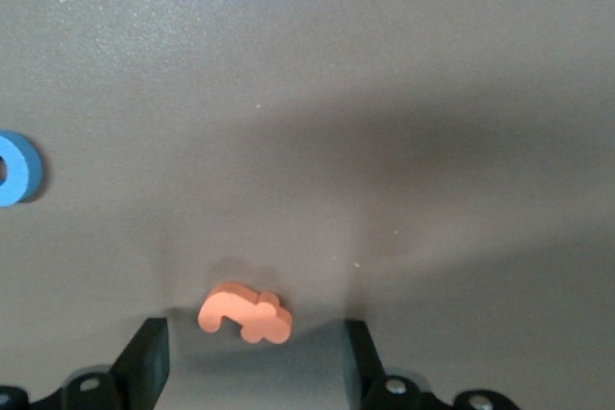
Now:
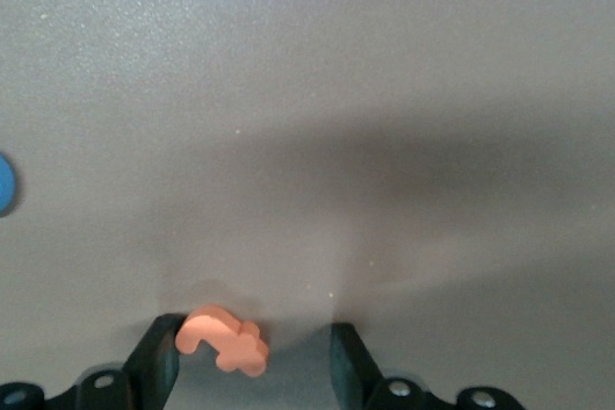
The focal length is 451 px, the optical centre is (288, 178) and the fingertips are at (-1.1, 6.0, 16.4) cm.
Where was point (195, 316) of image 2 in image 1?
[214, 294]
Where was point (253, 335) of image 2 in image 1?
[273, 306]
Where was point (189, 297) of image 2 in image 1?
[211, 274]
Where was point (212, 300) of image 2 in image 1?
[232, 276]
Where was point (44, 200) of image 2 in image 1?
[71, 183]
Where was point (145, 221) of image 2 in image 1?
[171, 199]
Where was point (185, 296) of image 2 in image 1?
[207, 273]
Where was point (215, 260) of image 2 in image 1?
[236, 236]
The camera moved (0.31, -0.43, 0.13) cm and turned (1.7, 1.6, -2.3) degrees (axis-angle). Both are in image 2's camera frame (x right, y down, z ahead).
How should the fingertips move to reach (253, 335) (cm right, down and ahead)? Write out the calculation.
Match in image 1: (273, 306)
Lens distortion: small
With the camera's turn undone = (273, 306) rotated by (-1.7, -1.6, 2.3) degrees = (255, 320)
Disparity in y = 320 - 335 = -15 px
Pixels from centre = 320 - 178 = 142 px
Depth = (focal length * move down - pixels from centre * move ahead) / disparity = (451 * (-0.43) - 142 * 0.13) / (-15) = (-193.93 - 18.46) / (-15) = -212.39 / (-15) = 14.2 cm
Right of the camera = (x - centre x) * depth / focal length = (253 - 288) * 14.2 / 451 = -1.1 cm
Down from the camera = (y - centre y) * depth / focal length = (335 - 178) * 14.2 / 451 = 4.9 cm
From the fingertips = (right, down, depth) - fingertips = (-1.1, 4.9, 14.2) - (-1.1, 6.0, 16.4) = (0.0, -1.1, -2.2) cm
Between the fingers? maybe
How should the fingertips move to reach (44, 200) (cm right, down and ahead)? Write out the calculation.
Match in image 1: (71, 183)
Lens distortion: small
With the camera's turn undone = (71, 183) rotated by (-1.7, -1.6, 2.3) degrees = (55, 187)
Disparity in y = 187 - 200 = -13 px
Pixels from centre = 187 - 178 = 9 px
Depth = (focal length * move down - pixels from centre * move ahead) / disparity = (451 * (-0.43) - 9 * 0.13) / (-13) = (-193.93 - 1.17) / (-13) = -195.1 / (-13) = 15.0 cm
Right of the camera = (x - centre x) * depth / focal length = (44 - 288) * 15.0 / 451 = -8.1 cm
Down from the camera = (y - centre y) * depth / focal length = (200 - 178) * 15.0 / 451 = 0.7 cm
From the fingertips = (right, down, depth) - fingertips = (-8.1, 0.7, 15.0) - (-1.1, 6.0, 16.4) = (-7.0, -5.3, -1.4) cm
Between the fingers? no
